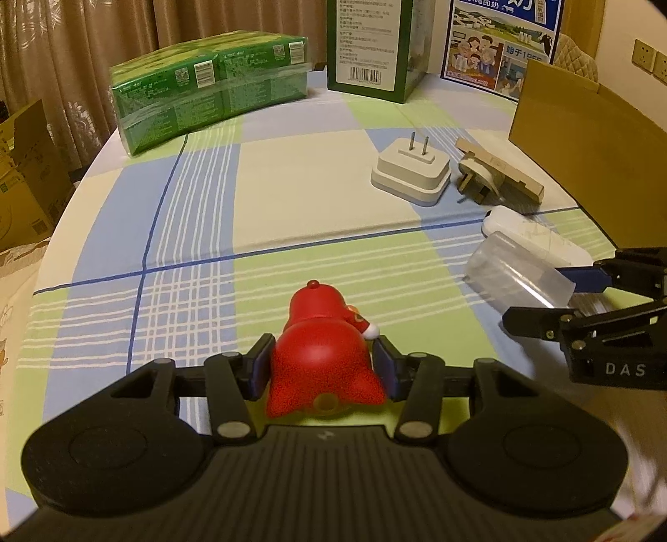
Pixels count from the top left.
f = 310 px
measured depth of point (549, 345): 16.5 cm
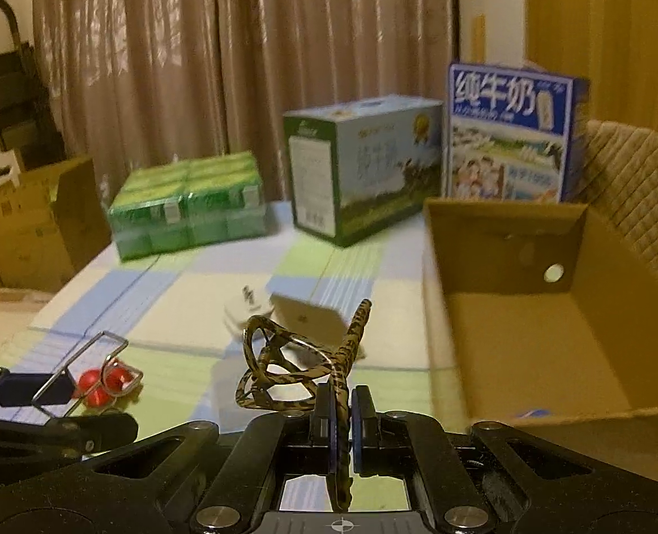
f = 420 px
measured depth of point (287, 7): 138.6 cm
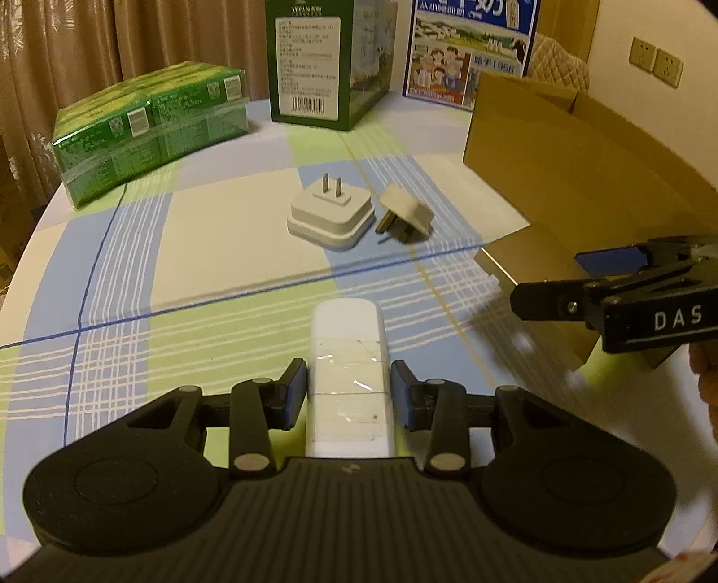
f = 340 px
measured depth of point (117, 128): 28.7 cm
